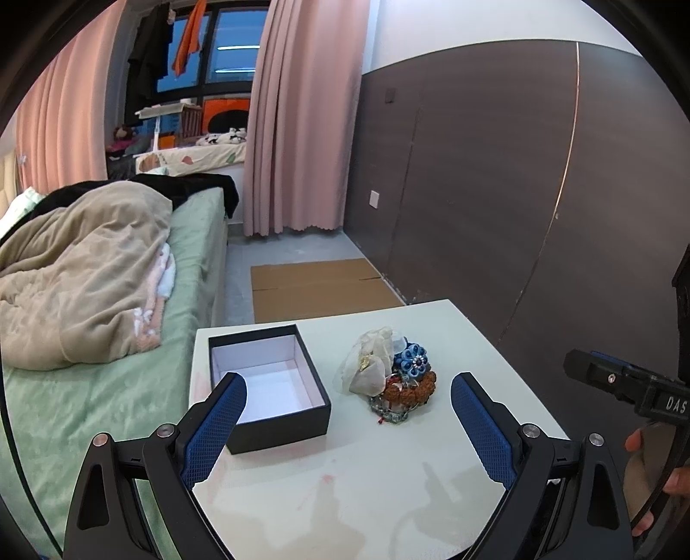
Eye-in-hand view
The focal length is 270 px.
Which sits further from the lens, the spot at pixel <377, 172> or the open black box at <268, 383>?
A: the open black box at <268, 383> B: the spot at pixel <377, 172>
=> B
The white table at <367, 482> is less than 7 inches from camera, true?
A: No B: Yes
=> A
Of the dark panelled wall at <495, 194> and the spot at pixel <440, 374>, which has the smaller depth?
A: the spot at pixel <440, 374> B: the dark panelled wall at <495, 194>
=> A
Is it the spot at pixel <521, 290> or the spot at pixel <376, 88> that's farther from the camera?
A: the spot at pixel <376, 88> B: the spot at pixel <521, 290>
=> A
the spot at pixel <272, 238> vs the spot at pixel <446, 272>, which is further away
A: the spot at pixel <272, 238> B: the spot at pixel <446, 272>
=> A
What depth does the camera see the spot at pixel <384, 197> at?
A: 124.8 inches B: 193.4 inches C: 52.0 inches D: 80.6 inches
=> C
